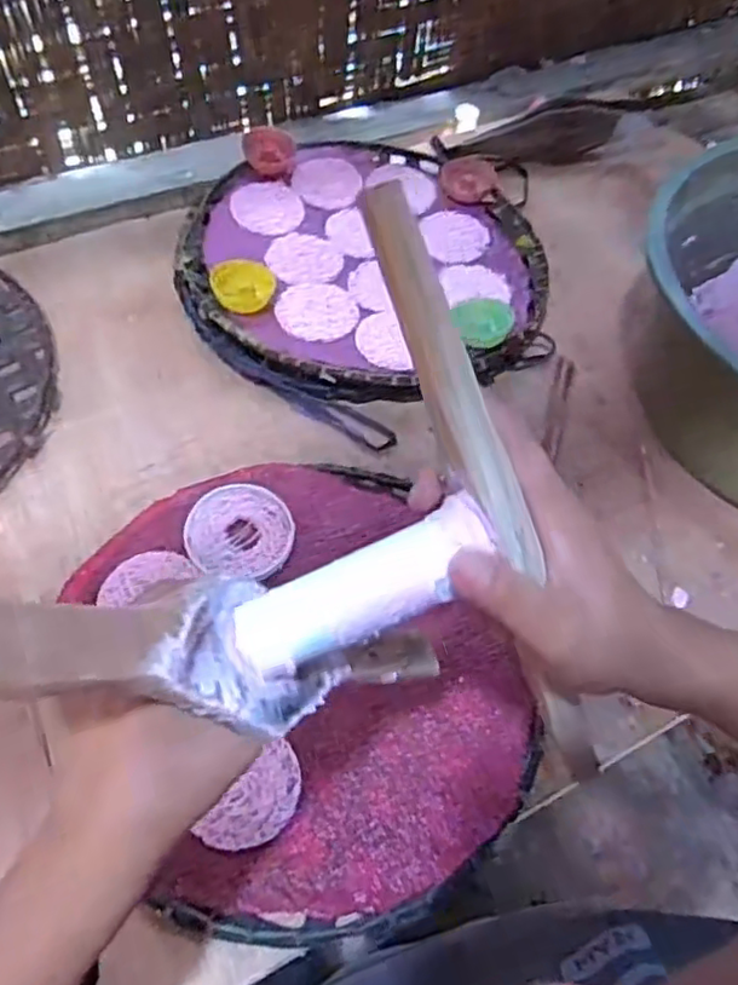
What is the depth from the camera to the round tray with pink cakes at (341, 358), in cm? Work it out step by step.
Edges: (173, 271), (550, 274)
Real size parallel to the image plane ≈ 40.7 cm
Size in the image = √((550 − 173)² + (274 − 271)²) = 377 px
Focal length ≈ 720 px
Distance from the camera = focal length × real size / size in the image = 720 × 40.7 / 377 = 77.7 cm
